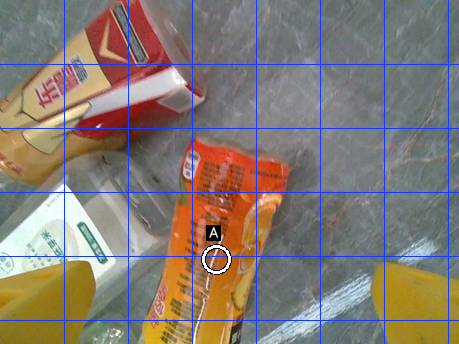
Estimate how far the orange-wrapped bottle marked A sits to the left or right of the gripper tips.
Around 0.9 cm to the left.
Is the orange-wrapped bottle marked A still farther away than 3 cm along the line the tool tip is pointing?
yes
